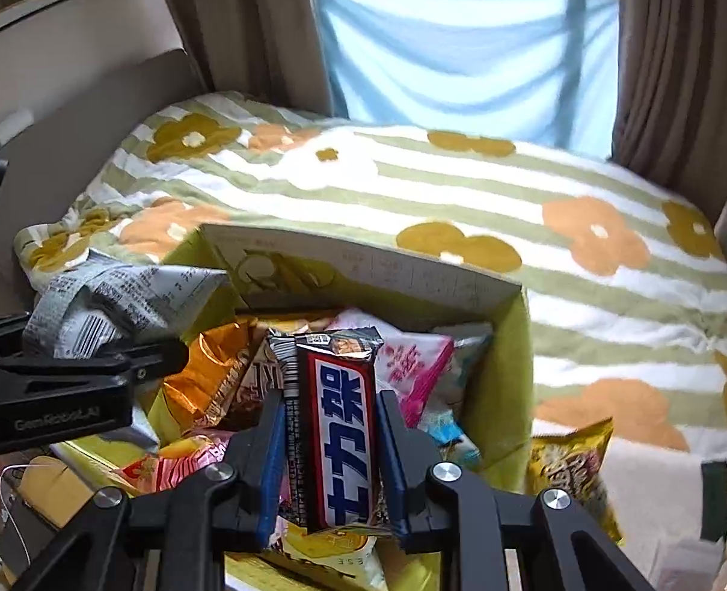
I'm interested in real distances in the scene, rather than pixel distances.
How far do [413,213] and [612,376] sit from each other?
53.5cm

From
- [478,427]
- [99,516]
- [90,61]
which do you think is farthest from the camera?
[90,61]

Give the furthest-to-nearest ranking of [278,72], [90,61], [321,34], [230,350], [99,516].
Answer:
[278,72] > [321,34] > [90,61] > [230,350] > [99,516]

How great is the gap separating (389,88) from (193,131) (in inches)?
29.51

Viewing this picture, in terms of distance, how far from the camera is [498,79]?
1.113 meters

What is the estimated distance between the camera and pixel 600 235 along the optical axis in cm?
73.5

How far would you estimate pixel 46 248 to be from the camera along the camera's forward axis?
0.704 metres

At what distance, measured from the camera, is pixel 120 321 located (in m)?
0.150

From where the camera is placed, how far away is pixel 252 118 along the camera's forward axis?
1171 mm

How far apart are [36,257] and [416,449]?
3.457 feet

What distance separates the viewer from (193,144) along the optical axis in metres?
1.021

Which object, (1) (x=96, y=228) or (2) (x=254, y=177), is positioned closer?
(1) (x=96, y=228)

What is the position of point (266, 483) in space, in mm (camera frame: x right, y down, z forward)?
(-20, 41, 71)

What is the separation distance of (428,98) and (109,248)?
119.9 cm

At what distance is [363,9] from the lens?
106.0 centimetres

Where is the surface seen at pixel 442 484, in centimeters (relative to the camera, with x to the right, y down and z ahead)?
(1.8, 4.0, 7.1)

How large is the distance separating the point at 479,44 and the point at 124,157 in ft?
4.131

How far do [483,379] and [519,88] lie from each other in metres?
1.268

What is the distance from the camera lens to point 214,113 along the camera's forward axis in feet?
3.695

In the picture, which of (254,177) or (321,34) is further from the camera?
(321,34)

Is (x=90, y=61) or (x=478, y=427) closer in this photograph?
(x=478, y=427)

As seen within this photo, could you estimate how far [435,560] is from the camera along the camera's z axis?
20.8 centimetres

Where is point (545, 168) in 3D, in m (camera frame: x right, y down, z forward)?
(0.510, -0.352, 0.897)
